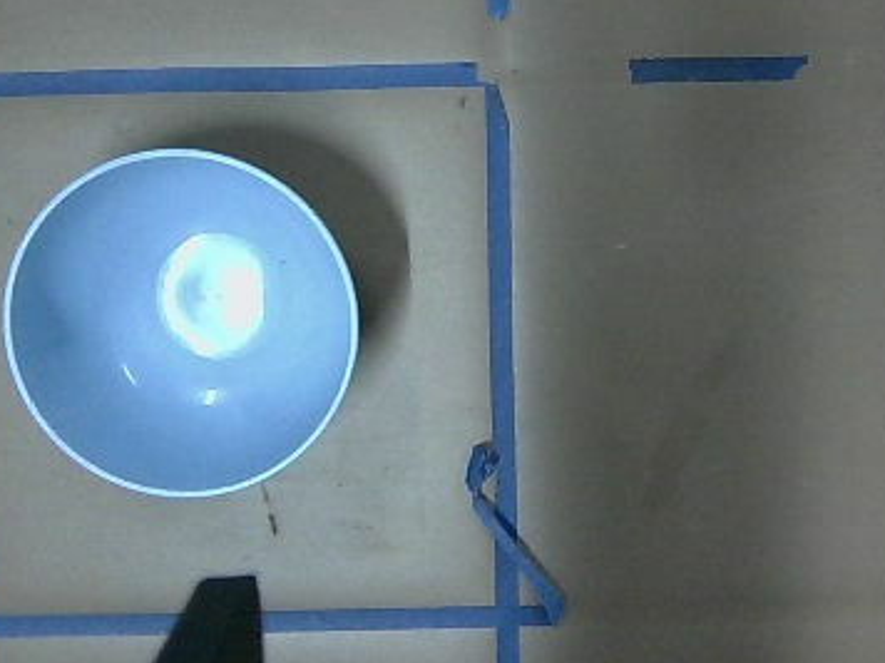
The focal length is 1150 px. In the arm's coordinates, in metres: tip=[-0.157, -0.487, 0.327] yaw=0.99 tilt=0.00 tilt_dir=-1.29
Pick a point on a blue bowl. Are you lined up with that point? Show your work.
Blue bowl: pixel (180, 291)
Going straight down, the gripper lands at: (562, 224)
Gap right in the picture ≈ -0.165 m
Gap up in the picture ≈ -0.028 m
Picture right, in the arm's axes = (cos(yaw), sin(yaw)) = (cos(0.99), sin(0.99)) = (0.549, 0.836)
Picture up, in the arm's axes = (-sin(yaw), cos(yaw)) = (-0.836, 0.549)
Move = gap right * picture right + gap up * picture up = -0.165 * (0.549, 0.836) + (-0.028) * (-0.836, 0.549) = (-0.067, -0.153) m
Target = tip + move = (-0.157, -0.487) + (-0.067, -0.153) = (-0.224, -0.640) m
Distance to move = sqrt((-0.067)^2 + (-0.153)^2) = 0.167 m
Lined up (within 0.02 m)? 0.167 >= 0.02, so no
